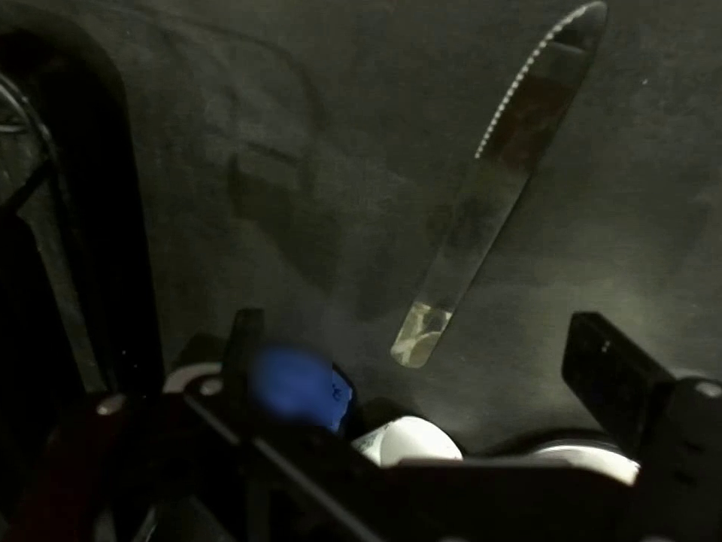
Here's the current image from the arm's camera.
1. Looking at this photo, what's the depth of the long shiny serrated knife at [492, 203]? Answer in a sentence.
The depth of the long shiny serrated knife at [492, 203] is 190 mm.
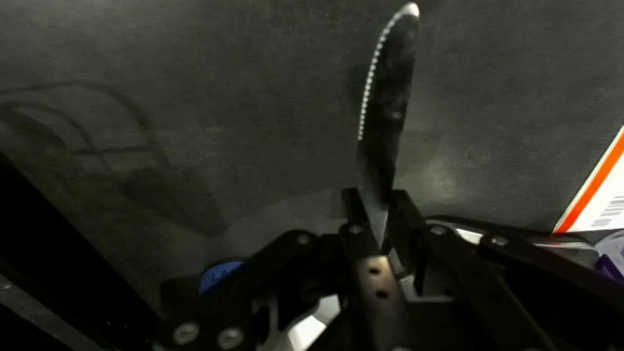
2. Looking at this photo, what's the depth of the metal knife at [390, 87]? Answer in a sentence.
The depth of the metal knife at [390, 87] is 129 mm.
